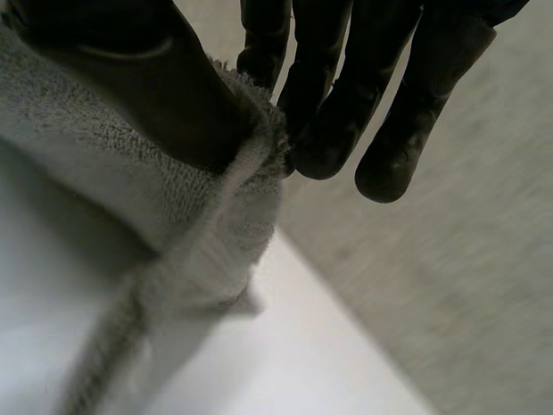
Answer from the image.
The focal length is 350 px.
Tell me how far it is between the surface at (466, 245) and the surface at (520, 147). Round it.
=> 7 in
Tell me how far it is between the surface at (418, 325) and the surface at (426, 263). Round it.
=> 4 in
Tell me how far it is between the surface at (174, 407) and the surface at (360, 232). Round it.
=> 19 in
Pick the nearer of the surface at (426, 263) and the surface at (174, 407).
=> the surface at (174, 407)
Camera-to-surface at (418, 325) range? Round it.
=> 25 in
Quick sanity check: the surface at (466, 245) more than 30 in out from the camera? Return a boolean.
=> false
